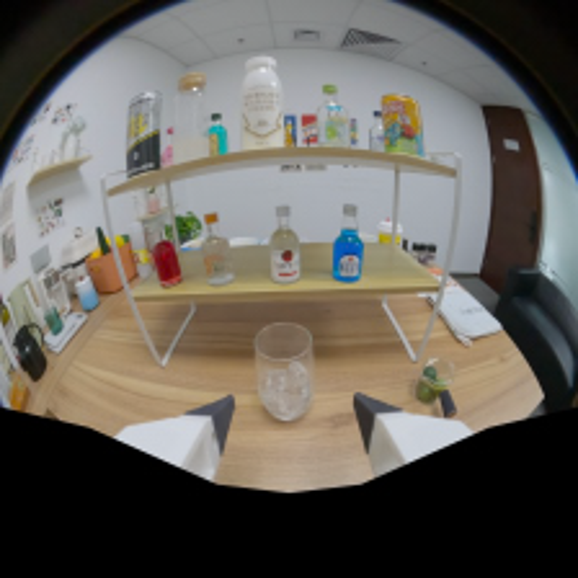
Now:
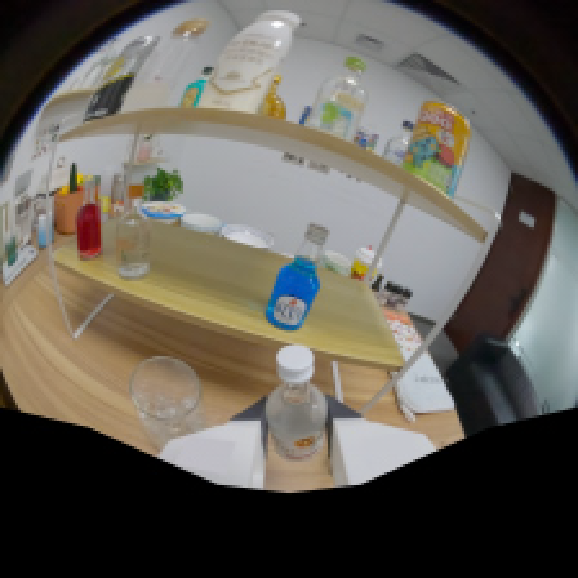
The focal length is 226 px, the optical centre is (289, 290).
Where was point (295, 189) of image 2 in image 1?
[302, 194]
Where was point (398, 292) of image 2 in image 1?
[424, 249]
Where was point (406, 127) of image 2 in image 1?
[377, 116]
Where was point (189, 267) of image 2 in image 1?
[262, 267]
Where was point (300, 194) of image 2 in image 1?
[308, 197]
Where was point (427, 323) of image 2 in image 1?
[464, 277]
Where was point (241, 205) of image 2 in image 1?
[258, 224]
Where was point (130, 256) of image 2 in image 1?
[219, 267]
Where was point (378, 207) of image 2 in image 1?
[381, 184]
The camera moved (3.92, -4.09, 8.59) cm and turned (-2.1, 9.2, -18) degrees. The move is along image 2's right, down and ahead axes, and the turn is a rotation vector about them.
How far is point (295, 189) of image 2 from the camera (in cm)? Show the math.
Same point in image 1: (302, 194)
Lens distortion: too large to triangulate
Estimated depth: about 180.3 cm
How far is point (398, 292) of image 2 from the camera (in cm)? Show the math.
Same point in image 1: (424, 249)
Lens distortion: too large to triangulate
Estimated depth: about 68.5 cm
